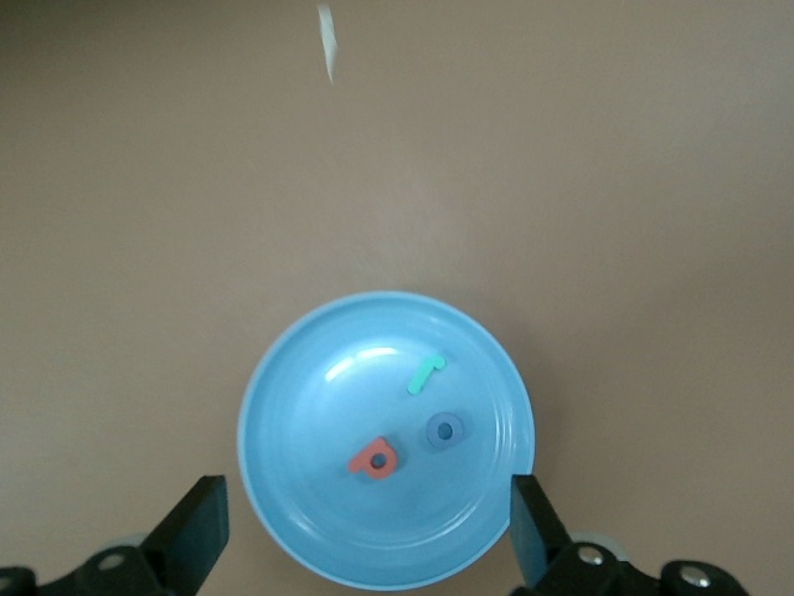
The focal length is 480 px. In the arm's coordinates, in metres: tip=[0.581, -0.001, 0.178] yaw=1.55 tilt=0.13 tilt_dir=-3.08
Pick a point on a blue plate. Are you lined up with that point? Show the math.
Blue plate: pixel (387, 433)
Going straight down, the gripper lands at: (389, 401)
Gap right in the image ≈ -0.003 m
Gap up in the image ≈ -0.022 m
Image right, in the arm's axes = (cos(yaw), sin(yaw)) = (cos(1.55), sin(1.55)) = (0.021, 1.000)
Image up, in the arm's axes = (-sin(yaw), cos(yaw)) = (-1.000, 0.021)
Move = gap right × image right + gap up × image up = -0.003 × (0.021, 1.000) + (-0.022) × (-1.000, 0.021) = (0.022, -0.003) m
Goal = tip + move = (0.581, -0.001) + (0.022, -0.003) = (0.603, -0.004) m
Length of the move = √(0.022² + (-0.003)²) = 0.022 m
Lined up (within 0.02 m)? 0.022 ≥ 0.02, so no
